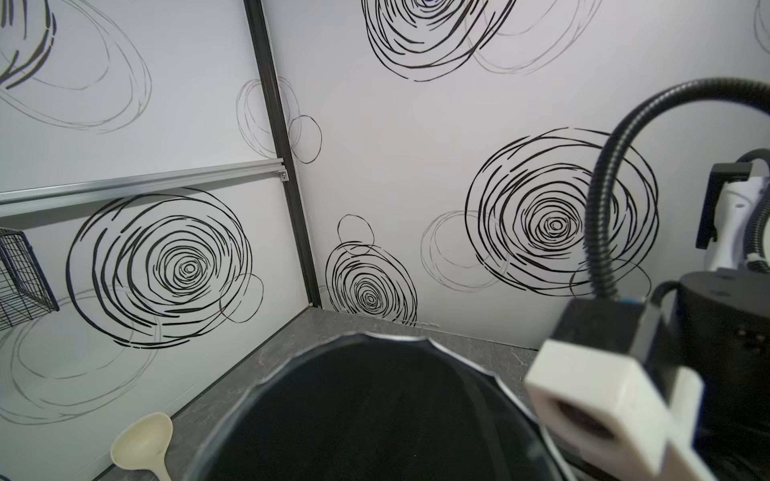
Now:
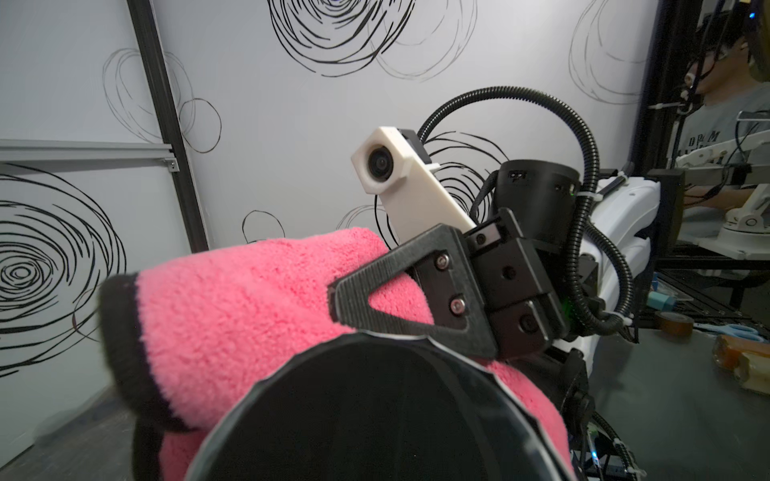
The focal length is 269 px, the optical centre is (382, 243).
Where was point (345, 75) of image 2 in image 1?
[439, 77]
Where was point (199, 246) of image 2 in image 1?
[303, 245]
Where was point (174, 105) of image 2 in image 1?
[285, 123]
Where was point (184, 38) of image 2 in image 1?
[293, 63]
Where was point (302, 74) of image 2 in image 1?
[395, 82]
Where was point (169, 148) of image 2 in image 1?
[281, 161]
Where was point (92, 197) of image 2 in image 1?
[230, 207]
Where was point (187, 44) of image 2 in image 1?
[296, 68]
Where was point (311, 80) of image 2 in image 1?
[404, 87]
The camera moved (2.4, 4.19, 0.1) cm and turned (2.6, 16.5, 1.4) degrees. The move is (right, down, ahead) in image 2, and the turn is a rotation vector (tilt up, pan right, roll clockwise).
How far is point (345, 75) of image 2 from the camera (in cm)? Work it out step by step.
Match in image 1: (439, 77)
Lens distortion: small, but non-square pixels can throw off triangulation
Estimated depth ≈ 56.3 cm
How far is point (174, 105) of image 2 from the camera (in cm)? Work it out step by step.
Match in image 1: (285, 123)
Lens distortion: small, but non-square pixels can throw off triangulation
Estimated depth ≈ 65.0 cm
